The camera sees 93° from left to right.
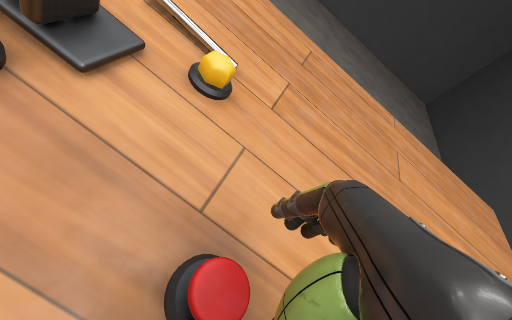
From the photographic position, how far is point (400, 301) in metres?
0.066

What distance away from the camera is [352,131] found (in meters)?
0.609

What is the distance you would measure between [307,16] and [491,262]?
3.790m

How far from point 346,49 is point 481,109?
2144mm

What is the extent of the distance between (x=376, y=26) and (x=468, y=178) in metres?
3.006

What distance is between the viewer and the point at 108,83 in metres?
0.301

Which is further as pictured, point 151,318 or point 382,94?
point 382,94

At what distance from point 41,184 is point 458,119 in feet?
16.302

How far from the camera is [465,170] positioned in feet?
10.205

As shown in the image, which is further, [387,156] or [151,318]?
[387,156]

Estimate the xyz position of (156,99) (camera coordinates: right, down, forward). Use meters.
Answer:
(-0.134, -0.082, 0.329)

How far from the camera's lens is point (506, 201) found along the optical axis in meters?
2.484

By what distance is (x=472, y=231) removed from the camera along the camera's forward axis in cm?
70.0

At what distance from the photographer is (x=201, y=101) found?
373 mm

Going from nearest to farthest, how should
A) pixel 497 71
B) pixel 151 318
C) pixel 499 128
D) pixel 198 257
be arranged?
pixel 151 318, pixel 198 257, pixel 499 128, pixel 497 71

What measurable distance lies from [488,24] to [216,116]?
18.060 feet

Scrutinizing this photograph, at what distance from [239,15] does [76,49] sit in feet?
1.389

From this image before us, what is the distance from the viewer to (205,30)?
48.1 cm

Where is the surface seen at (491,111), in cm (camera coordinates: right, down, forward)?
(328.2, -67.6, 339.2)

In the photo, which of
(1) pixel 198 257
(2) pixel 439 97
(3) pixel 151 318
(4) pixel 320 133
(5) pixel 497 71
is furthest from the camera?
(2) pixel 439 97

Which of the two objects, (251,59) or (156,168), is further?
(251,59)

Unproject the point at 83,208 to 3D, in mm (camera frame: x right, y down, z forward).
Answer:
(-156, 44, 221)

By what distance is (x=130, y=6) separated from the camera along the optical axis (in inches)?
15.63
